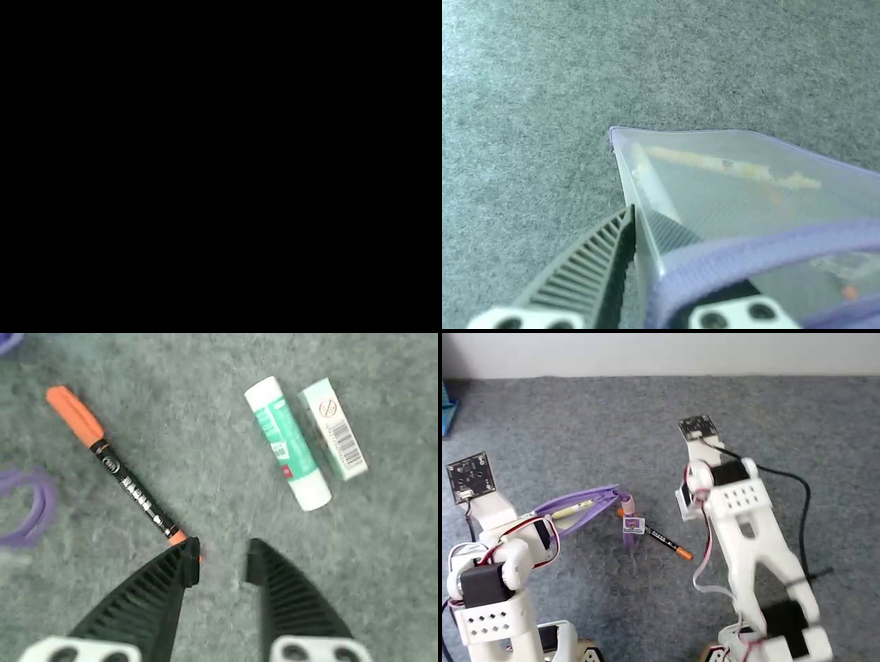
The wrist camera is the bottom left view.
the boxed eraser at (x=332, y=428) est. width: 0.6 inches
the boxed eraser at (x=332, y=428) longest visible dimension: 2.4 inches
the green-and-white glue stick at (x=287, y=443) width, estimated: 0.7 inches
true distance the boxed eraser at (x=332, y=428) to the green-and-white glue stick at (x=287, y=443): 1.1 inches
